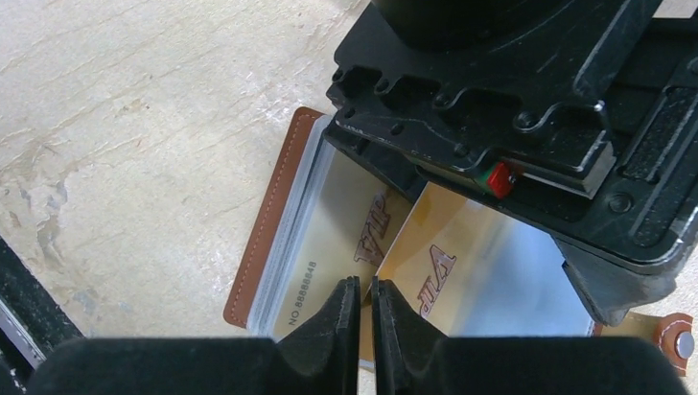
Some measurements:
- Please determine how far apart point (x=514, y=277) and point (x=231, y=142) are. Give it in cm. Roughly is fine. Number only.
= 14
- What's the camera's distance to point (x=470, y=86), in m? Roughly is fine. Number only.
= 0.08
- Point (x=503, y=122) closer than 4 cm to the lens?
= no
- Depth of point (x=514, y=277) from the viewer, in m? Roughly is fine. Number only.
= 0.17
